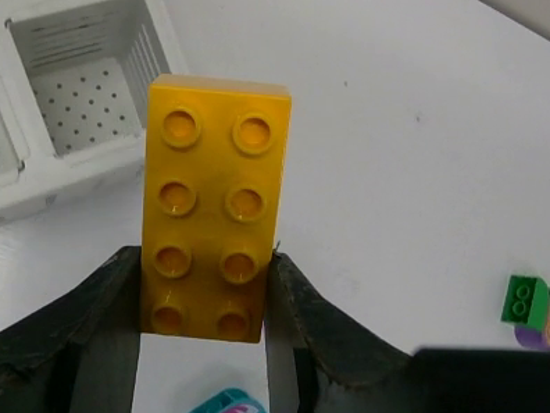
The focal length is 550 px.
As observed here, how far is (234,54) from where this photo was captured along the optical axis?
456 mm

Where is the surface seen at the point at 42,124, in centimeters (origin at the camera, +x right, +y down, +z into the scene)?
(-11.9, -4.2, 26.8)

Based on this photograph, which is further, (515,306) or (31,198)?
(515,306)

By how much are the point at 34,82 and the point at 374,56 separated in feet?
0.993

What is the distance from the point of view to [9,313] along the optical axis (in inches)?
14.63

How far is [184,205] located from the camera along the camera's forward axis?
0.129m

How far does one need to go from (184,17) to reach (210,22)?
0.074 feet

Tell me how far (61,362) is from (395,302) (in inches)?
17.95

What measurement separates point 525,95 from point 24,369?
612 mm

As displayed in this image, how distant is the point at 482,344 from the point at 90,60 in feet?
1.429

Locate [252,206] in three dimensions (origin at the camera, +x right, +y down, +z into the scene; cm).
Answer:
(-0.6, 0.0, 13.1)

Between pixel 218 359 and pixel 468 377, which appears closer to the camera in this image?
pixel 468 377

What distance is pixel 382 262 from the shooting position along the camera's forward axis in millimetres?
501

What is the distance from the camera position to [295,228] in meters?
0.468

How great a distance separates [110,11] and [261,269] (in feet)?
0.752

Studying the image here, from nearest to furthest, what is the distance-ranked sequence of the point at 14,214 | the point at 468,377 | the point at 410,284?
the point at 468,377 < the point at 14,214 < the point at 410,284

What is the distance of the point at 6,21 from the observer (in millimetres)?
265

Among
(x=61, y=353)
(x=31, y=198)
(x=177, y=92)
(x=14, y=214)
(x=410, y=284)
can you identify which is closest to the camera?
(x=61, y=353)

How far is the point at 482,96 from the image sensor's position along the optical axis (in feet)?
1.844

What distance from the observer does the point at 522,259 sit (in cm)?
56.8

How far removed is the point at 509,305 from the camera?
1.807 feet

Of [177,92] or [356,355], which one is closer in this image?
[356,355]

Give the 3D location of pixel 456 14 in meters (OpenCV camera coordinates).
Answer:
(0.179, -0.191, 0.556)
